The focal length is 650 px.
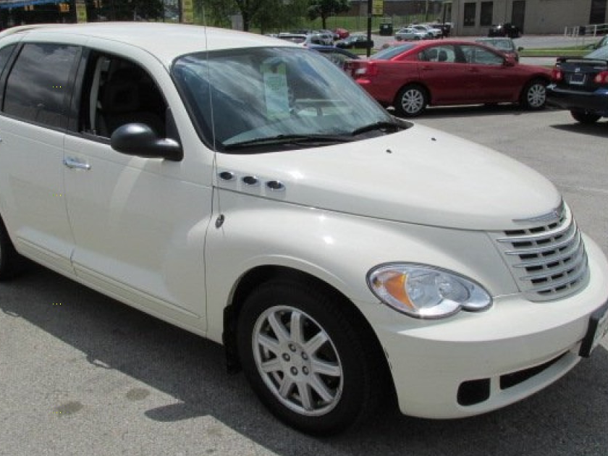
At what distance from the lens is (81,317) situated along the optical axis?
422 cm

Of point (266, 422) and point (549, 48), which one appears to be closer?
point (266, 422)

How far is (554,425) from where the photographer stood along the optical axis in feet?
10.1

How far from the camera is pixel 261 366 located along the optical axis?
3.03 m

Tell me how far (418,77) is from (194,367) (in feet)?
36.6

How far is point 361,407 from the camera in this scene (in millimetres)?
2719

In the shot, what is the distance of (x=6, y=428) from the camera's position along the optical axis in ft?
9.90

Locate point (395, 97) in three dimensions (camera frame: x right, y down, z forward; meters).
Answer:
(1.92, -2.74, 13.65)

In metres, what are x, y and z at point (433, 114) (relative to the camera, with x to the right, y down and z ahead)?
(2.91, -2.56, 14.62)

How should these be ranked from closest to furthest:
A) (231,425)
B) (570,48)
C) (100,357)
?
(231,425) → (100,357) → (570,48)

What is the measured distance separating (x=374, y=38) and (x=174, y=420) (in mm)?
76383

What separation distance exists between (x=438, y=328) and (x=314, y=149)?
1140mm

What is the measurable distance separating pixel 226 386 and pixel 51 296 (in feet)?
6.01

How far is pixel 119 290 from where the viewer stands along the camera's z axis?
11.7 ft

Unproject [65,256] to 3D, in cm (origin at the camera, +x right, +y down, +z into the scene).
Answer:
(-144, 17, 386)

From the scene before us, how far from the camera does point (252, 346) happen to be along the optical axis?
303 centimetres

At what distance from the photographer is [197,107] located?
3.23 meters

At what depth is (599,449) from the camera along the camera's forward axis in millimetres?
2896

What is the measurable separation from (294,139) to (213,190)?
512mm

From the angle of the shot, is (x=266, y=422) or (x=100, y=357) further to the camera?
(x=100, y=357)

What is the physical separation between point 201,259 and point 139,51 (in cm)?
124

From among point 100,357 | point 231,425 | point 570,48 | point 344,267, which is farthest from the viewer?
point 570,48

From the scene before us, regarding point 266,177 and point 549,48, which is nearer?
point 266,177
